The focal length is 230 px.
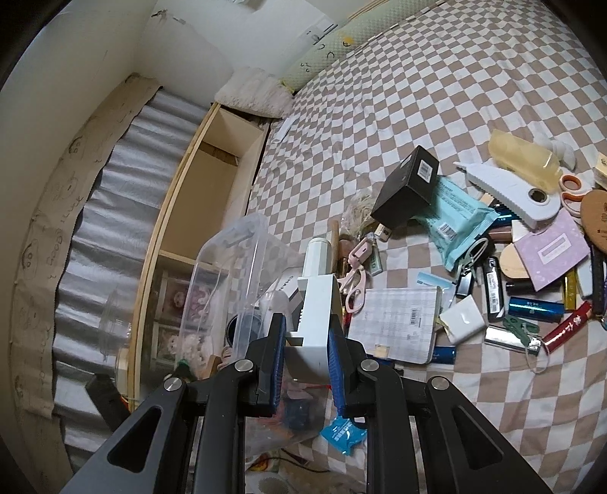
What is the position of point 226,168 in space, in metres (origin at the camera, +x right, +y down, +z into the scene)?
(-0.408, -0.477, 1.091)

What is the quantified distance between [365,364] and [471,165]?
1.119 feet

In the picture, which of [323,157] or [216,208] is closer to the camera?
[323,157]

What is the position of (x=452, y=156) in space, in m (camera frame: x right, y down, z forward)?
(0.246, -0.175, 0.307)

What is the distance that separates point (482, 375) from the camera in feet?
0.64

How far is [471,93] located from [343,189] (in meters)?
0.37

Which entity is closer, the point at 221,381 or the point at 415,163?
the point at 221,381

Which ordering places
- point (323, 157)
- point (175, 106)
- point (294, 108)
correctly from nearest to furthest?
point (323, 157) < point (294, 108) < point (175, 106)

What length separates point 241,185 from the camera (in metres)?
0.96

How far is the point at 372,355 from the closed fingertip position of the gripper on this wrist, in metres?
0.23

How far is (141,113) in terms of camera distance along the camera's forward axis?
82.2cm

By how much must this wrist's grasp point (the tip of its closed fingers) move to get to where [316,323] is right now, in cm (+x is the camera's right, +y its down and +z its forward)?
(0.4, -0.6, -1.8)

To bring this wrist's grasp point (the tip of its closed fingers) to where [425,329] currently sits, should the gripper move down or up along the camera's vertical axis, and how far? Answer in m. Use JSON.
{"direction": "down", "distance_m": 0.050}

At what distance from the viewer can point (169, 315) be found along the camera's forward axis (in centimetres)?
67.3

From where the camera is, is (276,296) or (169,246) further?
(169,246)

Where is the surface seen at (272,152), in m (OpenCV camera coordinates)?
(-0.129, -0.424, 0.840)

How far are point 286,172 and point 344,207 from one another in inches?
12.34

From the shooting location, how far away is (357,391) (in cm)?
6.9

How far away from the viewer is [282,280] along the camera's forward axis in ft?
1.11

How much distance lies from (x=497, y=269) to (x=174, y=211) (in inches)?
41.65

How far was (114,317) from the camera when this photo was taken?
1.870 feet

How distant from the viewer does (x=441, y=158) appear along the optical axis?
327 millimetres

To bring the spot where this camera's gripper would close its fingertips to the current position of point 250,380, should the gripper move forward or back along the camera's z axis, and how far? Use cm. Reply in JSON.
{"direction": "back", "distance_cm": 5.5}

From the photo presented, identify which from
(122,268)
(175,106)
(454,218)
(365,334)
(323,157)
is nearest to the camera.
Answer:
(454,218)

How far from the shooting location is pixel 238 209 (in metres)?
0.86

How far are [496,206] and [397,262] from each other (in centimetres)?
18.1

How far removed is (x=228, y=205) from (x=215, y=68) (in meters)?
0.80
